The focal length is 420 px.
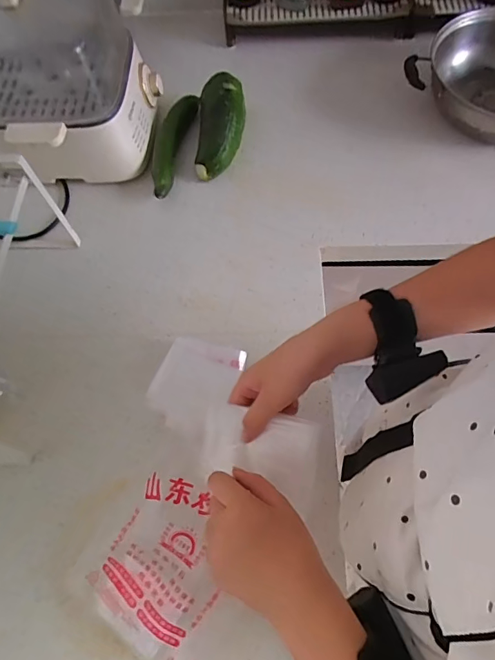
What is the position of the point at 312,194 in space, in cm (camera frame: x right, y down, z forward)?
(10.4, -21.8, 67.9)

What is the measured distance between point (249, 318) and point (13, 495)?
0.367m

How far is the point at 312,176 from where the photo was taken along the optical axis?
697 mm

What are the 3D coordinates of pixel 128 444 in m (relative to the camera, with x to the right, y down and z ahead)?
(-0.147, 0.141, 0.522)

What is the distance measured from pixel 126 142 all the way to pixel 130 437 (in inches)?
16.86

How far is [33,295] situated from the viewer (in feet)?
2.000

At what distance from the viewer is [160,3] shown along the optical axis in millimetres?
830

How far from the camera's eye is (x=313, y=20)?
0.756 m

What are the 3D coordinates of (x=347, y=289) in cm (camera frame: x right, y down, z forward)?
(29.3, -12.1, 124.5)

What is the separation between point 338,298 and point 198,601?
980mm

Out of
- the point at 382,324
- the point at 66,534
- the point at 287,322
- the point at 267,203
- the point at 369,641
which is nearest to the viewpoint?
the point at 369,641

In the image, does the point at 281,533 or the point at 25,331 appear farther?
the point at 25,331

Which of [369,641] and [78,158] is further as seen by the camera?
[78,158]

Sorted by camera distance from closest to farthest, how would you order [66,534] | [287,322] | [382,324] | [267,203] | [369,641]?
[369,641], [382,324], [66,534], [287,322], [267,203]

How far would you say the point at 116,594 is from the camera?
43.3cm

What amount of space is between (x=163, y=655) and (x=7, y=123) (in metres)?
0.688

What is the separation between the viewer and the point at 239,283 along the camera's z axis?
0.615m

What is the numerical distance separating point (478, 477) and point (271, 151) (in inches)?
24.59

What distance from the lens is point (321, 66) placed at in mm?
771

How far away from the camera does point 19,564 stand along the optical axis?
480 mm

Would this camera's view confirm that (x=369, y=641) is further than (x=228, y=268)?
No

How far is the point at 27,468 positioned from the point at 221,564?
0.330m

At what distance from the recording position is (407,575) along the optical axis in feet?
1.012
